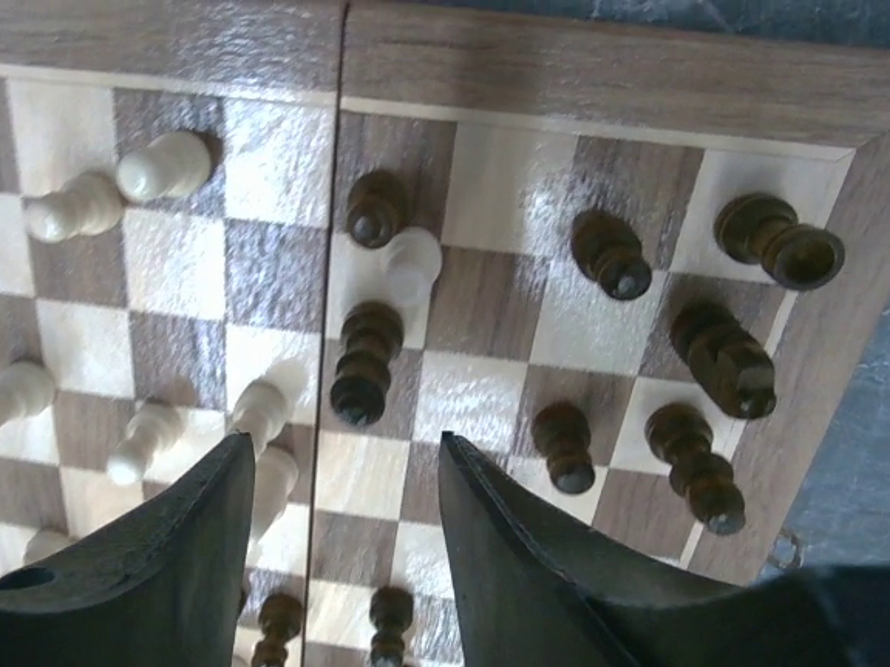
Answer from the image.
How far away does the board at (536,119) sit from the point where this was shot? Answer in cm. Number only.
15.9

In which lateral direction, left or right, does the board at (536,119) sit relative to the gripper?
right

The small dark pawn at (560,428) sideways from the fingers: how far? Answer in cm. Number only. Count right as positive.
5.9

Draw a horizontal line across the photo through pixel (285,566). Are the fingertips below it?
no

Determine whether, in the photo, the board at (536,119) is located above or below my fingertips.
above

